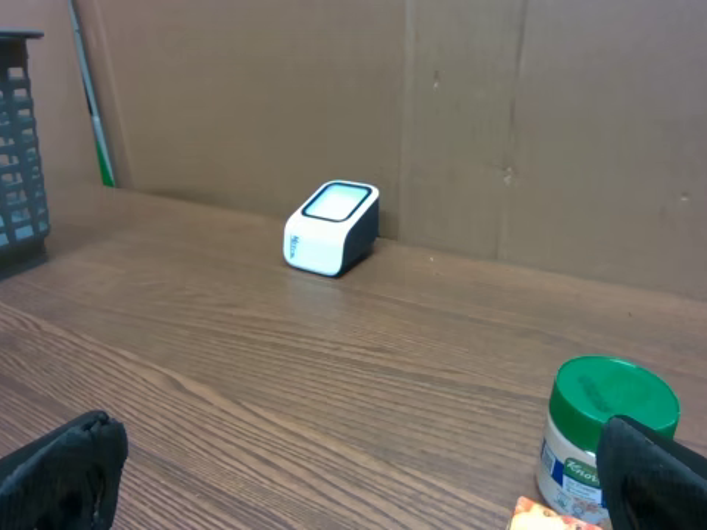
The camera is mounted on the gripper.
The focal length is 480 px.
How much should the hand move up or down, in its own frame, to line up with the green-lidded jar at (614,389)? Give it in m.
0.11 m down
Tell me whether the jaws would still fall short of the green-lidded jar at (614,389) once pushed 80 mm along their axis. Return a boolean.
true
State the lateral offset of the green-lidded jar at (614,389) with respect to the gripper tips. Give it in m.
0.14 m right
